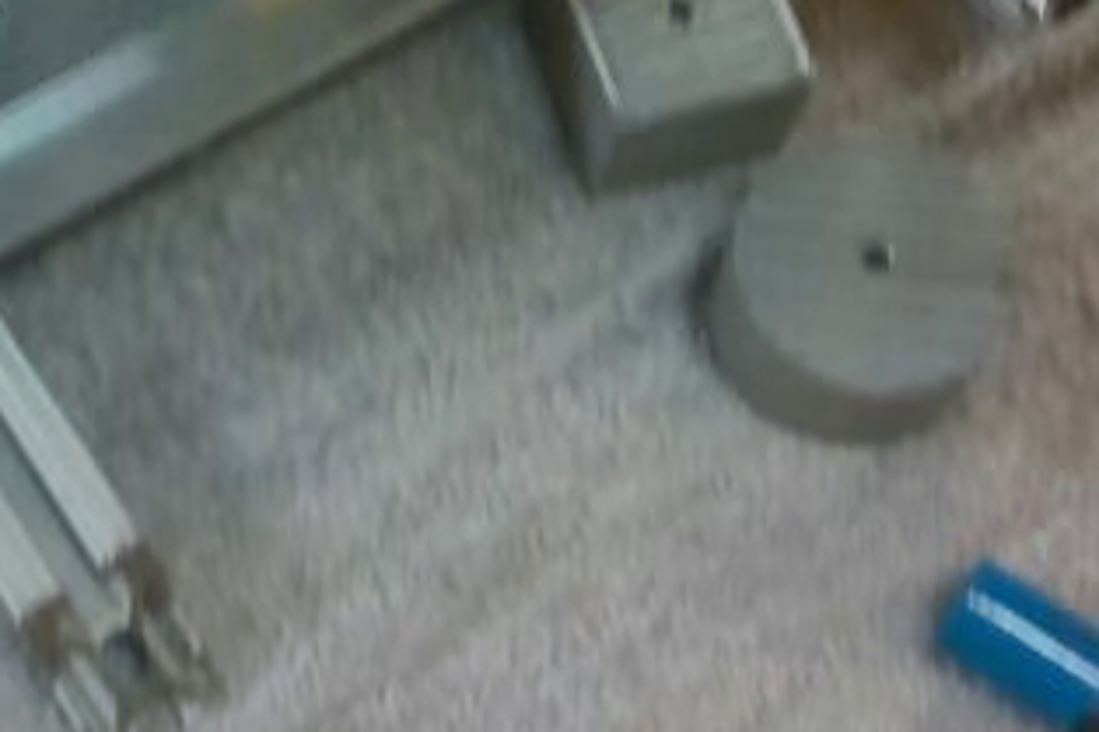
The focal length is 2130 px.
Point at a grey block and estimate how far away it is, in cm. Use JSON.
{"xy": [673, 47], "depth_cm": 38.7}
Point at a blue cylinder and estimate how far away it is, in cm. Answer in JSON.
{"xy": [1023, 642], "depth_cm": 35.7}
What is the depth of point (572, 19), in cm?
39.1
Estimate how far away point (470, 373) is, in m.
0.389
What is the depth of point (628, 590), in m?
0.373
